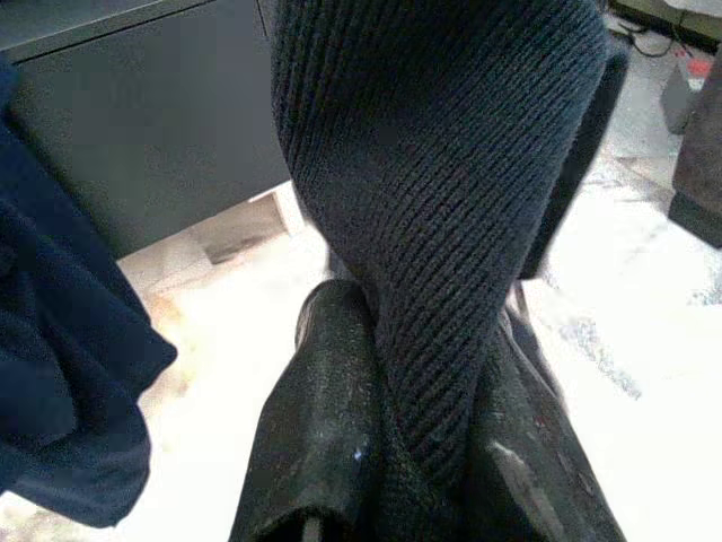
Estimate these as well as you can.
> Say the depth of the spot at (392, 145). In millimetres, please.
About 66mm
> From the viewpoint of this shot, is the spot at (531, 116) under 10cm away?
Yep
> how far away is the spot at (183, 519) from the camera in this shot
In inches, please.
About 27.0in
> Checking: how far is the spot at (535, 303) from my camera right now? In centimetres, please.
About 84.4cm
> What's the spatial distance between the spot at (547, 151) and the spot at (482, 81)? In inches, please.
About 0.5in
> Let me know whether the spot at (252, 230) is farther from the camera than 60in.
Nope
